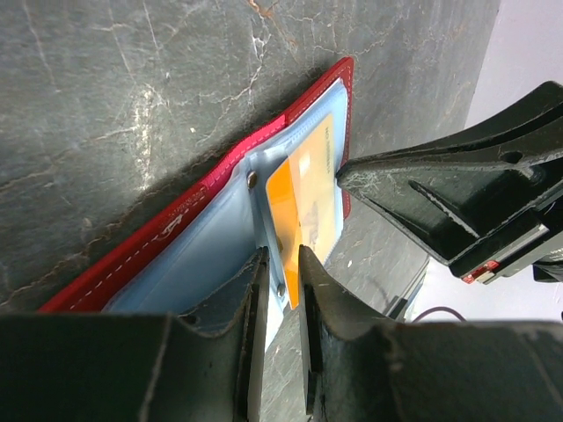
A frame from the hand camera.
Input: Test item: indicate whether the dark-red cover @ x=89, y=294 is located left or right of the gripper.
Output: Left
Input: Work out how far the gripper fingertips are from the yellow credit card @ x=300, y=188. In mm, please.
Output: 31 millimeters
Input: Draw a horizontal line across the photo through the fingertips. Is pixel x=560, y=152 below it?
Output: No
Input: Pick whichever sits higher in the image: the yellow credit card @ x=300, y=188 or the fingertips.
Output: The yellow credit card @ x=300, y=188
